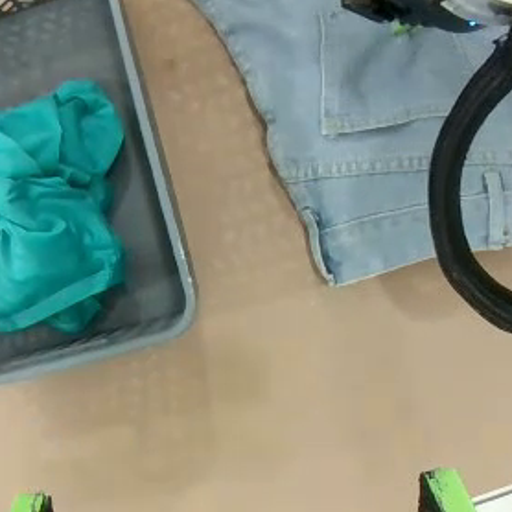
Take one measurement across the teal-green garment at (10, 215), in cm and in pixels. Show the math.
Real size ~ 16.1 cm
Endpoints: (10, 109), (10, 330)
Size in pixels = 330 - 109 = 221 px
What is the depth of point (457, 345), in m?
0.504
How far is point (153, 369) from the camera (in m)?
0.522
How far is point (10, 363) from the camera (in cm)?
47.4
